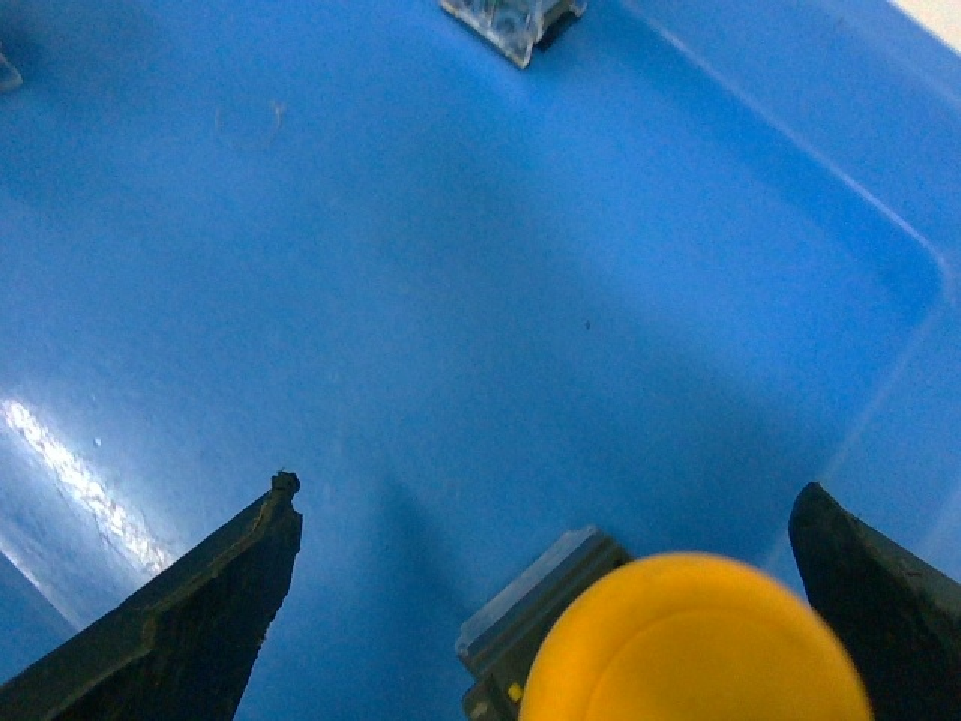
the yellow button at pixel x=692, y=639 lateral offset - 1.4 cm right.
